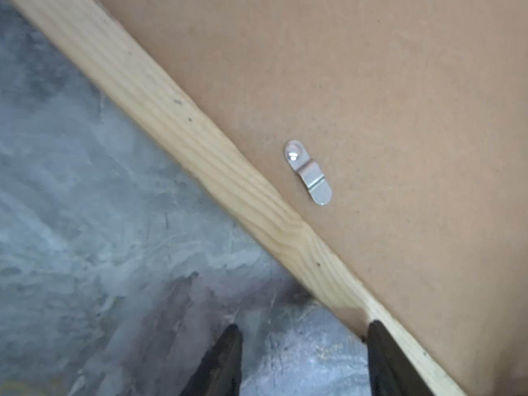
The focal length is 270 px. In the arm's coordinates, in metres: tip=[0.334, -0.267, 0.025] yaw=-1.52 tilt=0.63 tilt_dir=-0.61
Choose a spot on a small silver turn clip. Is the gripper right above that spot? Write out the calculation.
Small silver turn clip: pixel (308, 172)
Where the gripper would land: (286, 323)
Gap right in the picture ~ 0.005 m
Gap up in the picture ~ 0.055 m
Picture right, in the arm's axes = (cos(yaw), sin(yaw)) = (cos(-1.52), sin(-1.52)) = (0.051, -0.999)
Picture up, in the arm's axes = (-sin(yaw), cos(yaw)) = (0.999, 0.051)
Move = gap right * picture right + gap up * picture up = 0.005 * (0.051, -0.999) + 0.055 * (0.999, 0.051) = (0.055, -0.002) m
Goal = tip + move = (0.334, -0.267) + (0.055, -0.002) = (0.389, -0.269) m
Length of the move = sqrt(0.055**2 + (-0.002)**2) = 0.055 m
Lined up (within 0.02 m)? 0.055 >= 0.02, so no
